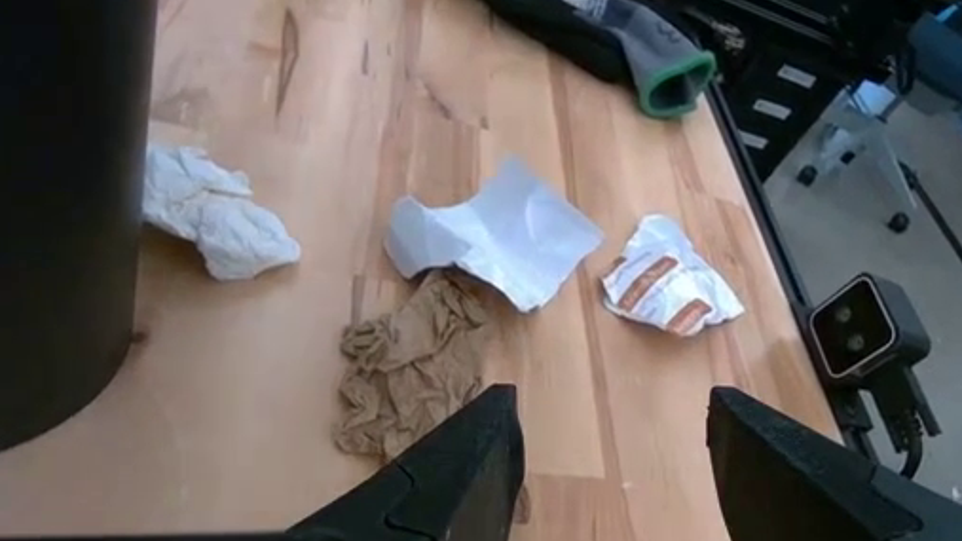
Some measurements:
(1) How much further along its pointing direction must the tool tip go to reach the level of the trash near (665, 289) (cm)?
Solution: 19.6 centimetres
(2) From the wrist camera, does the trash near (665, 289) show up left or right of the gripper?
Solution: Right
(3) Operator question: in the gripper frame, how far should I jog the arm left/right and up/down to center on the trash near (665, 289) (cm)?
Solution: 4.0 centimetres right, 3.9 centimetres down
